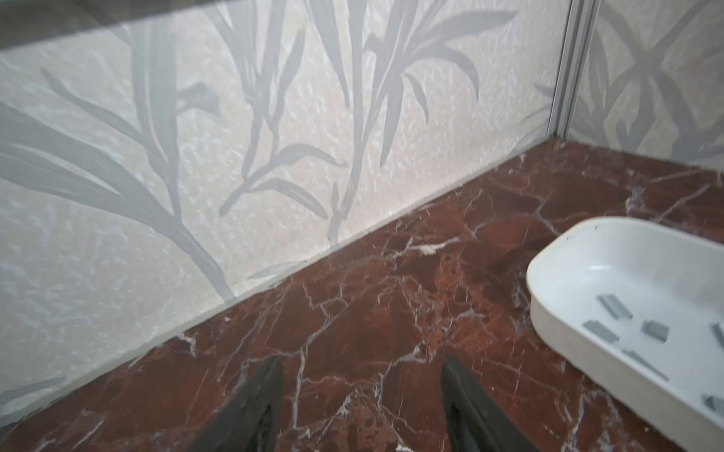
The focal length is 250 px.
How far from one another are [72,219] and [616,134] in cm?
95.0

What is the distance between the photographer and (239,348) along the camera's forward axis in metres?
0.34

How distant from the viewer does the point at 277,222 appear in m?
0.43

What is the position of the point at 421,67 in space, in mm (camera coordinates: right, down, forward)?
(104, -251, 432)

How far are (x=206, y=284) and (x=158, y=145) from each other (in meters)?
0.21

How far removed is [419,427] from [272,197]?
1.123 ft

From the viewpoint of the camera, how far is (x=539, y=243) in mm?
363

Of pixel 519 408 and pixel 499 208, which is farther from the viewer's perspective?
pixel 499 208

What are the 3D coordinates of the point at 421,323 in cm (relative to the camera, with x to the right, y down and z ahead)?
(7.4, 11.4, 31.2)

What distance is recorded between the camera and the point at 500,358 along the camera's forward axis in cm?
26.3

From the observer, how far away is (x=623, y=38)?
0.48 metres

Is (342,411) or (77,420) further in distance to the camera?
(77,420)

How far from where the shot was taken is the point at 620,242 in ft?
0.93

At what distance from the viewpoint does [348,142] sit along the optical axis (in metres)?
0.43

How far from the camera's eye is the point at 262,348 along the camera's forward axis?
336 millimetres

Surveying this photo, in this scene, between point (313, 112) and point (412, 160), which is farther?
point (412, 160)

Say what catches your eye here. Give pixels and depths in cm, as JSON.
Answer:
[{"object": "staples", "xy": [615, 307], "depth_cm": 26.7}, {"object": "white tray", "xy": [549, 313], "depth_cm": 22.3}]

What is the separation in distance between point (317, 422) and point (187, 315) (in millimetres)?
302
